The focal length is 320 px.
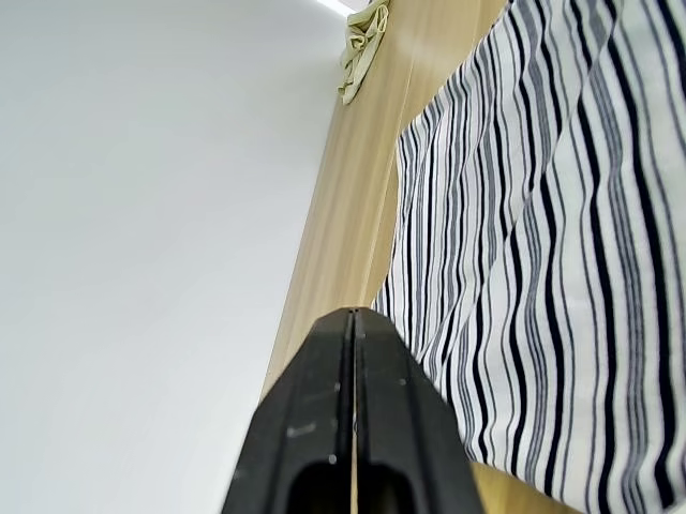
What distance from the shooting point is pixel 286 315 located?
0.677 meters

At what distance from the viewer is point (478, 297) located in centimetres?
20.7

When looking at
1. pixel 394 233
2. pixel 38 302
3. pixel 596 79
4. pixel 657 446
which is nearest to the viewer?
pixel 657 446

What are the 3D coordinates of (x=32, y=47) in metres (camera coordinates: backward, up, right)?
(-0.598, 0.447, -0.602)

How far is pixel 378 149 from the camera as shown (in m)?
0.459

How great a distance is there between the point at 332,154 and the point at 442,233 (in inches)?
20.12

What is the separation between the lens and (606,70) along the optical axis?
152mm

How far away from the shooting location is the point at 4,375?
0.527 meters

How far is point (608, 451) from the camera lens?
124 millimetres

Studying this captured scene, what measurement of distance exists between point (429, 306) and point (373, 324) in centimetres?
19.0

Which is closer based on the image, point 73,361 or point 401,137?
point 401,137

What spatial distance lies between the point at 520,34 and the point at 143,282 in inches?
26.36

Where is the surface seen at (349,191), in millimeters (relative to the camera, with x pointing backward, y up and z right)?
(-528, 147, 3)

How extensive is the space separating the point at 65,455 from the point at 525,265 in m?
0.752

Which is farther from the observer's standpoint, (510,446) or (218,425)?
(218,425)

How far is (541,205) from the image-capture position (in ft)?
0.573

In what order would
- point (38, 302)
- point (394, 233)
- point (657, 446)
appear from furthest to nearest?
point (38, 302), point (394, 233), point (657, 446)

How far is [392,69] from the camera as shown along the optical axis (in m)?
0.502

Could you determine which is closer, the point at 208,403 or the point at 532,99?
the point at 532,99

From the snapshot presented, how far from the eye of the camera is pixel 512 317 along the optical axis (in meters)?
0.177

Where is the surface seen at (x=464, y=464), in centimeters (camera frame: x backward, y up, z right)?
(-5.1, -2.9, 1.8)

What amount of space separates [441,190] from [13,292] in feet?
2.326

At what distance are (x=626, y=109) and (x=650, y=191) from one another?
1.66 inches
